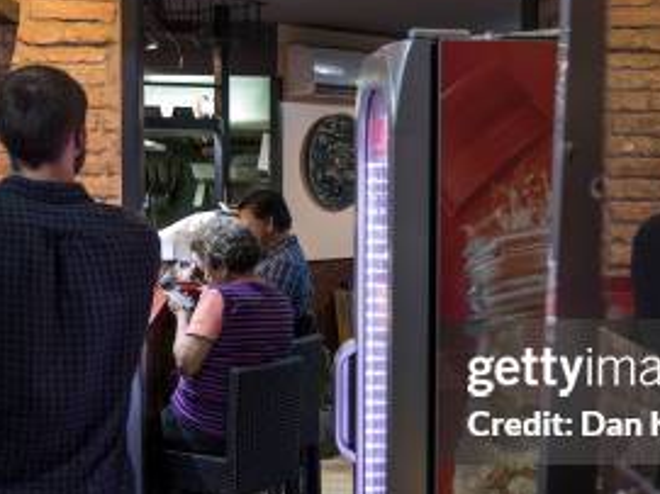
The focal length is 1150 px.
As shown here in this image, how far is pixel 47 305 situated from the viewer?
2340 mm

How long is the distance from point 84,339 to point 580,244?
6.59ft

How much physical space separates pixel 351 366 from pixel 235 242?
1.21 meters

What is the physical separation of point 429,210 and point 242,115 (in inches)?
270

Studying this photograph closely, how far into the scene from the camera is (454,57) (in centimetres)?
244

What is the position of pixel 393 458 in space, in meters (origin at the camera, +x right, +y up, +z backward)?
(0.14, -0.46, -2.52)

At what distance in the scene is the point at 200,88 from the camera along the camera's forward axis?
8.93m

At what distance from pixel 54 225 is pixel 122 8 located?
2.42 metres

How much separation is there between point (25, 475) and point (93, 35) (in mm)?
2577

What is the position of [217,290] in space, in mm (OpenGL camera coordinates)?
(-387, -151, -3974)

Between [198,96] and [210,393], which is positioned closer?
[210,393]

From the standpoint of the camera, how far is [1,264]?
230 cm

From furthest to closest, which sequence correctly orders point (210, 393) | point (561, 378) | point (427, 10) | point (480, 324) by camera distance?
1. point (427, 10)
2. point (210, 393)
3. point (480, 324)
4. point (561, 378)

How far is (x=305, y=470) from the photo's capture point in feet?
16.2

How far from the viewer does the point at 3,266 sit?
7.54 ft

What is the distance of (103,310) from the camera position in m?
2.42

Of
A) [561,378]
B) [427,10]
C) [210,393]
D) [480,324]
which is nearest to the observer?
[561,378]

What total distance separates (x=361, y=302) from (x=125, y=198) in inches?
82.2

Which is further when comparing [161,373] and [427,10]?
[427,10]

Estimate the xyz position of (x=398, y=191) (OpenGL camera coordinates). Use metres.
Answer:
(0.15, 0.12, -2.46)

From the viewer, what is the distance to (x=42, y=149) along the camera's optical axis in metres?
2.38

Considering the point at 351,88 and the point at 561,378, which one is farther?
the point at 351,88

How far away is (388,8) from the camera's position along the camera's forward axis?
899 centimetres
